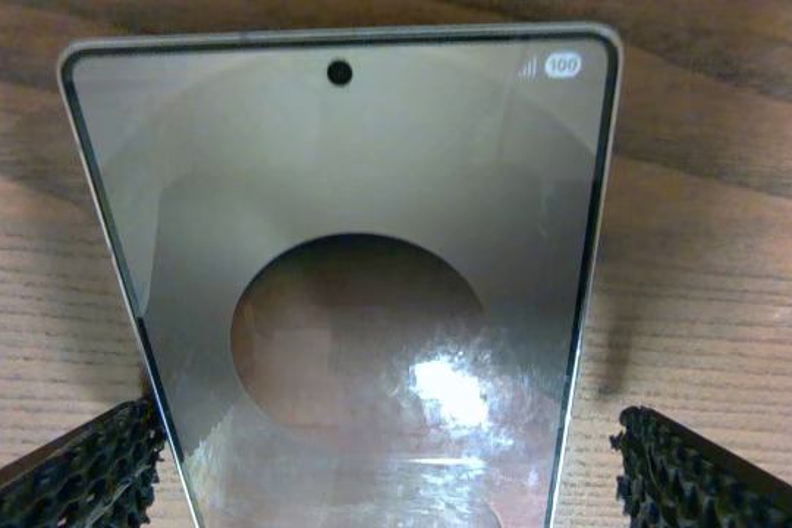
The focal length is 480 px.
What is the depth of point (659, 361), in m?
0.10
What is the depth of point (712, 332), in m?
0.10
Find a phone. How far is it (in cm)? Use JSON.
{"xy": [346, 175], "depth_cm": 7.6}
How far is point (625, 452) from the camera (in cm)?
9.6
